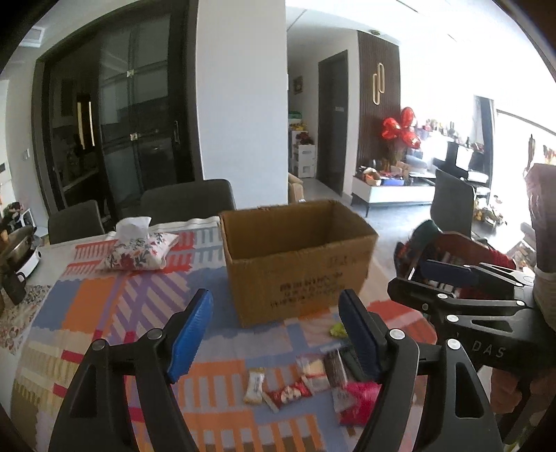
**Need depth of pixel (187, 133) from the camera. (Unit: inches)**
48.8

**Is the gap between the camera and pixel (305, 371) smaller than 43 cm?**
yep

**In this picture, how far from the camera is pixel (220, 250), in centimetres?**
53.8

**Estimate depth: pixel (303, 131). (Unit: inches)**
140.5

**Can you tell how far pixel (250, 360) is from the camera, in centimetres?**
28.3

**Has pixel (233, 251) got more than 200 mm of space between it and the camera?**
yep

